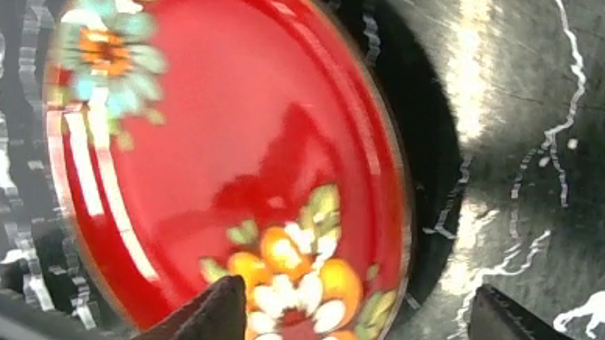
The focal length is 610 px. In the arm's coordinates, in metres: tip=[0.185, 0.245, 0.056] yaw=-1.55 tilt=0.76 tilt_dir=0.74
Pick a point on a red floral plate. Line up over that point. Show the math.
Red floral plate: at (223, 141)
Where the gripper would land: (409, 258)
Error right in the image ≈ -0.077 m
Error up in the image ≈ 0.025 m
Image right, in the arm's axes = (cos(yaw), sin(yaw)) = (cos(-1.55), sin(-1.55)) = (0.021, -1.000)
Image up, in the arm's axes = (-sin(yaw), cos(yaw)) = (1.000, 0.021)
Move = error right * image right + error up * image up = -0.077 * (0.021, -1.000) + 0.025 * (1.000, 0.021) = (0.023, 0.078) m
Goal = tip + move = (0.185, 0.245) + (0.023, 0.078) = (0.208, 0.323) m
Length of the move = sqrt(0.023^2 + 0.078^2) = 0.081 m
Lined up before moving (within 0.02 m)? 0.081 >= 0.02, so no
